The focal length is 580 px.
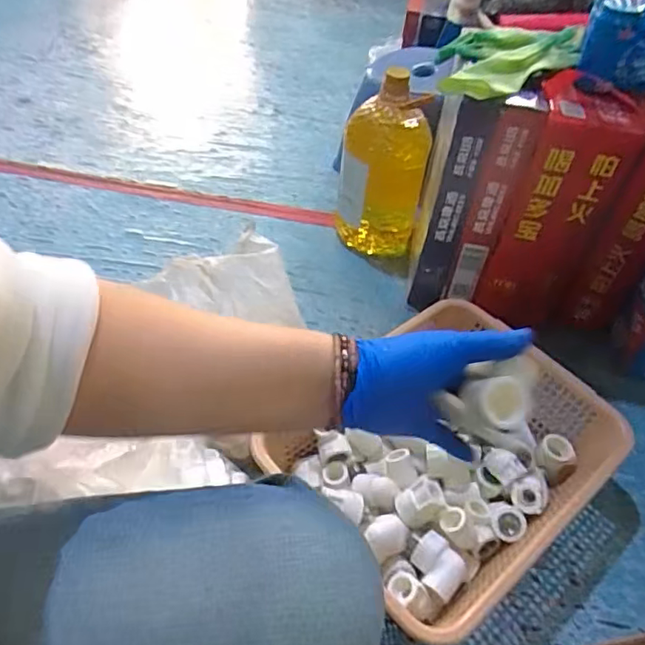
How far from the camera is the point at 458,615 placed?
61.4 centimetres

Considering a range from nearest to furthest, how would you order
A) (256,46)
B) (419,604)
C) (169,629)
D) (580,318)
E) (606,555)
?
1. (169,629)
2. (419,604)
3. (606,555)
4. (580,318)
5. (256,46)

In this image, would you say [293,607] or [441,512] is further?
[441,512]

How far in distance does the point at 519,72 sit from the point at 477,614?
2.440 feet

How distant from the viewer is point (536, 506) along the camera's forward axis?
75.9 centimetres

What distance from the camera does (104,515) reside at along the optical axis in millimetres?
321

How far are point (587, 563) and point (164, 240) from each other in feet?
3.086

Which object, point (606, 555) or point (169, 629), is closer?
point (169, 629)

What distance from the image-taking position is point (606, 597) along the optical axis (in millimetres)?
764

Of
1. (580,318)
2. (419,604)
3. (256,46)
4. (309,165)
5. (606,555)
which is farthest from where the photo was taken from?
(256,46)

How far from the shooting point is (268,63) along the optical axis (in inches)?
70.58

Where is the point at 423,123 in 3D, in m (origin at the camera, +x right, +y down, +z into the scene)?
(0.181, -0.358, 1.035)

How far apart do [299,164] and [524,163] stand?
66.6 centimetres

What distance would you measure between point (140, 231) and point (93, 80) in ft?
2.403

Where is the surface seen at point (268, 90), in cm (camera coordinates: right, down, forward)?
(-15.7, -68.0, 168.0)

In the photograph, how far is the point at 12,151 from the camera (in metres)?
1.365

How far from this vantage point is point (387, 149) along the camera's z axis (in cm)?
101.9

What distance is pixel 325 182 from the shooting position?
4.464 ft

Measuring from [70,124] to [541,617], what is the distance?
1.434m

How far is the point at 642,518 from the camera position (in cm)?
85.8

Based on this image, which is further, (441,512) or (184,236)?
(184,236)

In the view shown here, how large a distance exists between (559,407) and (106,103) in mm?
1355

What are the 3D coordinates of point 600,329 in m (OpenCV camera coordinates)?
(0.514, 0.013, 1.079)
